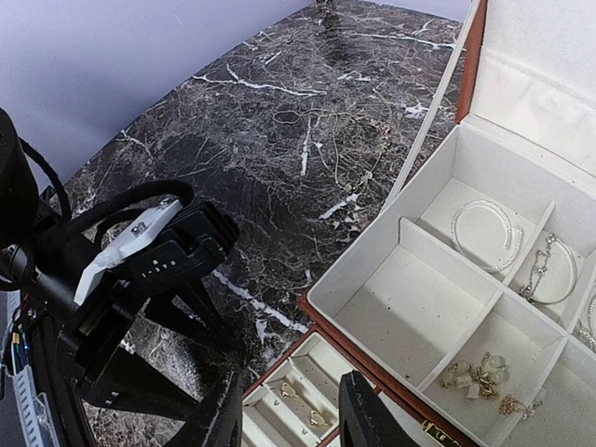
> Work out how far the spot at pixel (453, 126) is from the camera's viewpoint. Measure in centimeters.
28.1 centimeters
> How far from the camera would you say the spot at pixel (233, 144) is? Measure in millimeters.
364 millimeters
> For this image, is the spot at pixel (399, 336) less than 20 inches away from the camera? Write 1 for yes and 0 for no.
1
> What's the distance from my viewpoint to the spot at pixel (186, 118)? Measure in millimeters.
437 millimeters
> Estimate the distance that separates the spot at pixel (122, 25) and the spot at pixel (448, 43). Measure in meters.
0.526 meters
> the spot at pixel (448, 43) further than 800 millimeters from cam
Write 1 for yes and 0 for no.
0
